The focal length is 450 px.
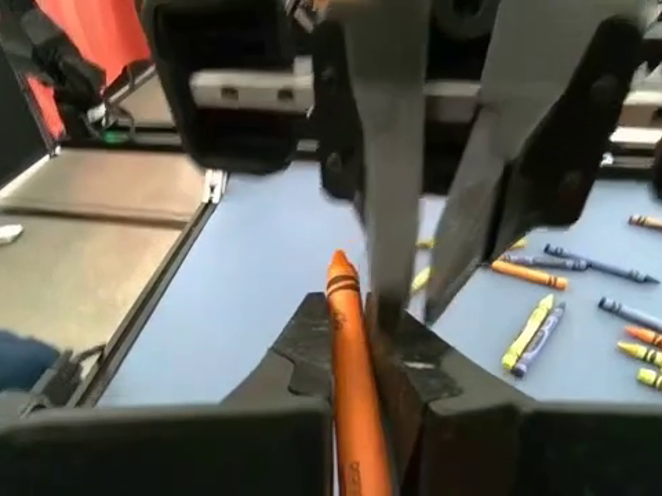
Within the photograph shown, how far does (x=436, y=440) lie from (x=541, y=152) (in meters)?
0.081

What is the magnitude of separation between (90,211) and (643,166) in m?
2.015

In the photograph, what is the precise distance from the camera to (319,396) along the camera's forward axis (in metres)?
0.060

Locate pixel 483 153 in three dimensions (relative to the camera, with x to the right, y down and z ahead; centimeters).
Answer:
(3.0, -1.8, 8.9)

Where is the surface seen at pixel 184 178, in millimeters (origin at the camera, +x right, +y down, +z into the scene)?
(-734, -348, 2186)

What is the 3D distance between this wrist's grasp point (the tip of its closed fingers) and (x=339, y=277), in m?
0.013

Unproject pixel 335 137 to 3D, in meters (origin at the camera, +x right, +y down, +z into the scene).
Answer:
(0.001, -0.031, 0.126)

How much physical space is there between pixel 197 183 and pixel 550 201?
2150 mm

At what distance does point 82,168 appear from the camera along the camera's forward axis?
2.268 metres

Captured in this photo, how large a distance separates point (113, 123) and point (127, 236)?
127.9cm

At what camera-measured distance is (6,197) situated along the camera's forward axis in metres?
2.023

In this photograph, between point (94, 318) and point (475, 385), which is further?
point (94, 318)

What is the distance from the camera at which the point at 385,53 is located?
10.5 cm

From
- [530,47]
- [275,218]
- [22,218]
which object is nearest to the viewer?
[530,47]

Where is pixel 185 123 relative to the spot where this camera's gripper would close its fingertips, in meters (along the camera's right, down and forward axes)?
(-0.053, -0.060, 0.040)

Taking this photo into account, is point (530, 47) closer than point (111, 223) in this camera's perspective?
Yes

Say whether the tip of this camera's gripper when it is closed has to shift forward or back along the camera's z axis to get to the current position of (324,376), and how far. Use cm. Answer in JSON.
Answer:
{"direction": "back", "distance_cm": 4.3}

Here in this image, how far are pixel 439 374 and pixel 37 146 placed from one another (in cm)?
269.3

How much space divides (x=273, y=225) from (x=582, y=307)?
0.971 feet

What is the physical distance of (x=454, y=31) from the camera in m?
0.115

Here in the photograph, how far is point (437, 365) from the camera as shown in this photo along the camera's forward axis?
0.232 feet

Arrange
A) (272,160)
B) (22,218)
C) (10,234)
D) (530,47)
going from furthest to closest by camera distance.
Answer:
(22,218), (10,234), (272,160), (530,47)

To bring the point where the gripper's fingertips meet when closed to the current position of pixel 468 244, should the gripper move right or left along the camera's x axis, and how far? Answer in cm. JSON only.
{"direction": "right", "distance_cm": 2.2}

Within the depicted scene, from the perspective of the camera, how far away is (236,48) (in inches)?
5.63

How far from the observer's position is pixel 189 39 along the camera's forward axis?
0.141 m

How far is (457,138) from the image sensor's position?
12.9 cm

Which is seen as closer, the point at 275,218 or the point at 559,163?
the point at 559,163
